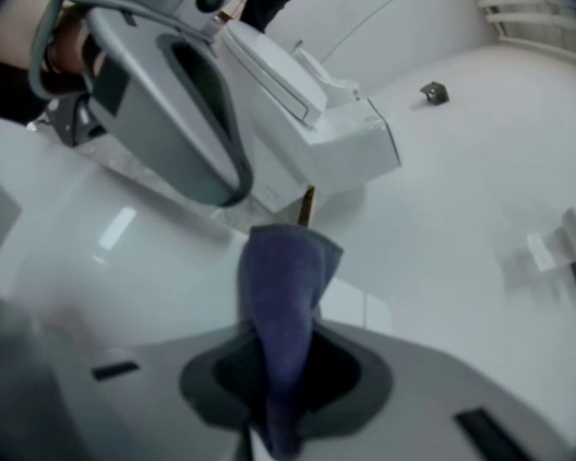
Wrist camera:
Depth estimate for the surface at (x=178, y=282), please. Measure in centimetres.
=> 7.4cm
what depth is the surface at (x=350, y=317) at
Measure in centimetres.
=> 17.6cm
Distance from the surface at (x=178, y=282) to the surface at (x=291, y=304) (centimetres)?
=> 6.1cm
Estimate depth: the surface at (x=291, y=304). Measure in centimetres.
=> 8.1cm
From where the camera stands, is the surface at (x=181, y=308) or the surface at (x=349, y=231) closer?
=> the surface at (x=181, y=308)
How much is the distance from the surface at (x=412, y=251) to the surface at (x=165, y=237) (centimetres)?
=> 59.7cm
Looking at this photo, what's the depth of the surface at (x=165, y=237) (centimetres)?
=> 7.5cm
